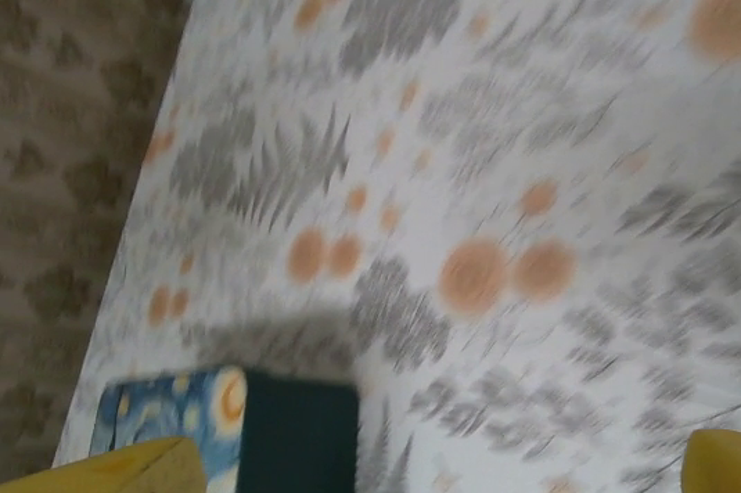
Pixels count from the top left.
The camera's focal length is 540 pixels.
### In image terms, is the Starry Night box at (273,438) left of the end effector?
yes

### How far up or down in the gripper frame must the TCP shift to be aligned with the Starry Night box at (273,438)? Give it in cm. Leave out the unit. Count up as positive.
-12.1

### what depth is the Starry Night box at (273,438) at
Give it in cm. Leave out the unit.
26.1

